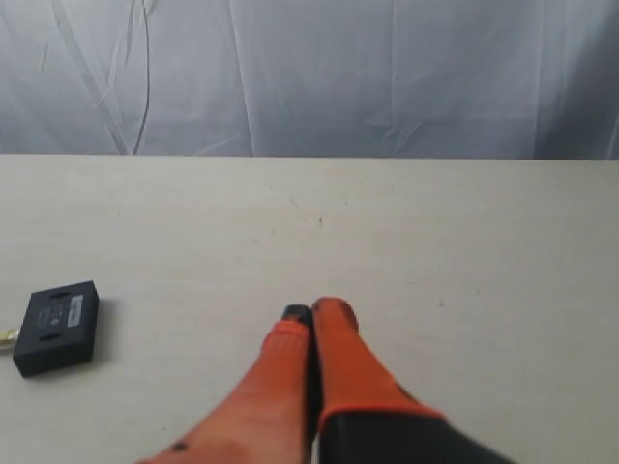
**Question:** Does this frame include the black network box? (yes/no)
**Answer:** Yes.

